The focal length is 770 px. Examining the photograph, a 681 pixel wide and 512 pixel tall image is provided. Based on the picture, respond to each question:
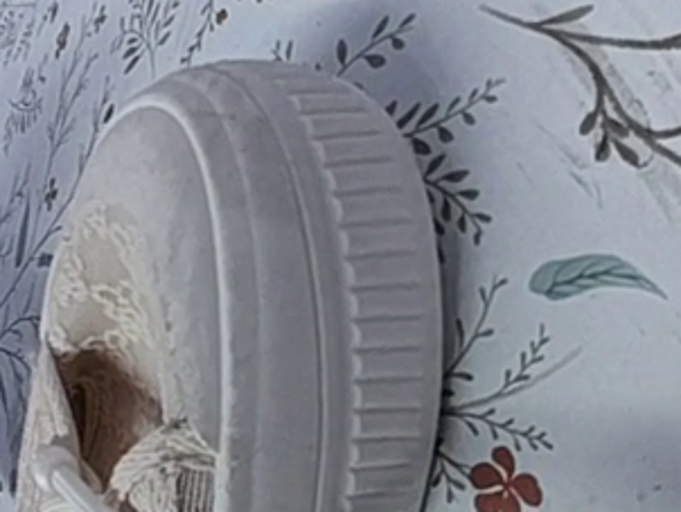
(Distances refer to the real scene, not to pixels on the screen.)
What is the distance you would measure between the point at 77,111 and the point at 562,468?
0.254 metres

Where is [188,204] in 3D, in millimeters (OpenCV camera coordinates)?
(-24, -8, 121)

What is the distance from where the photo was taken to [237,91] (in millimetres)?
128

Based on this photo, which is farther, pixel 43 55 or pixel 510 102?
pixel 43 55

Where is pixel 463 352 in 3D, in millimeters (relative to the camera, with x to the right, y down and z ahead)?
(22, 18, 137)

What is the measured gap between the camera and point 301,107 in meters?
0.128

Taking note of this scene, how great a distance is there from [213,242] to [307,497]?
0.043 metres

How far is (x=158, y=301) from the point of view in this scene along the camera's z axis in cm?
12.5

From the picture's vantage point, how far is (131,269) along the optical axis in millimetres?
143

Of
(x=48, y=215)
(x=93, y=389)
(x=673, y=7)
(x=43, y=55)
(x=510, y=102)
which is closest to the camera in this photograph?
(x=673, y=7)

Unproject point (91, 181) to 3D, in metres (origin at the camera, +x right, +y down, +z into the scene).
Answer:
(-0.049, -0.015, 0.147)

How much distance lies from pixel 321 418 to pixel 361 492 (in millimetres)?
17

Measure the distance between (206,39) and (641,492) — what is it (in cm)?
18.1

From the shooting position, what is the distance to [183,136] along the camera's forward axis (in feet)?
0.411

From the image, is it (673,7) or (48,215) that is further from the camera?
(48,215)

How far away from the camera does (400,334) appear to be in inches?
5.03

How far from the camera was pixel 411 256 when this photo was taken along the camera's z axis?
13.0 centimetres

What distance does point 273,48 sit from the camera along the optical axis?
7.82 inches

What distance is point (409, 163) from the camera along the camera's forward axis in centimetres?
13.5

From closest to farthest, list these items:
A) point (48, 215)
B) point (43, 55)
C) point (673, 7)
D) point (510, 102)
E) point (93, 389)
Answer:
point (673, 7) → point (510, 102) → point (93, 389) → point (48, 215) → point (43, 55)

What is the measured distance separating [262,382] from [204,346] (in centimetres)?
1.1

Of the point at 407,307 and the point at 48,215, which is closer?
the point at 407,307
